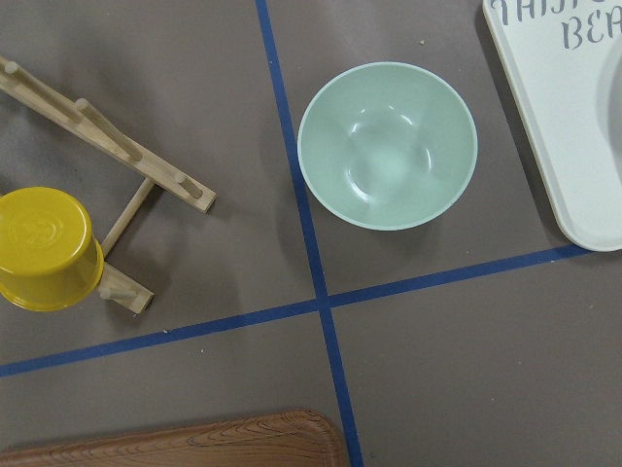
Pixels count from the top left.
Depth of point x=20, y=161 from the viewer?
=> 42.5cm
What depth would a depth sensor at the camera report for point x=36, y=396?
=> 38.4cm
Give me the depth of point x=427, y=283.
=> 37.4cm
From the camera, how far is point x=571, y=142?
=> 38.2cm
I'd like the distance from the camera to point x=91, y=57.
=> 44.1cm
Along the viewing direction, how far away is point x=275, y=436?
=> 35.0cm
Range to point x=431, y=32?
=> 41.5cm
